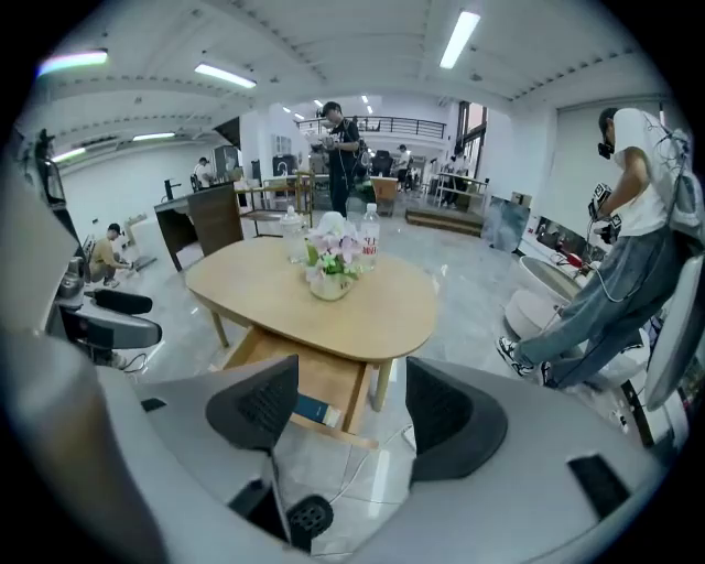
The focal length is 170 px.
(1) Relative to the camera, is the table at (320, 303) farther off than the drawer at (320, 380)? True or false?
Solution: True
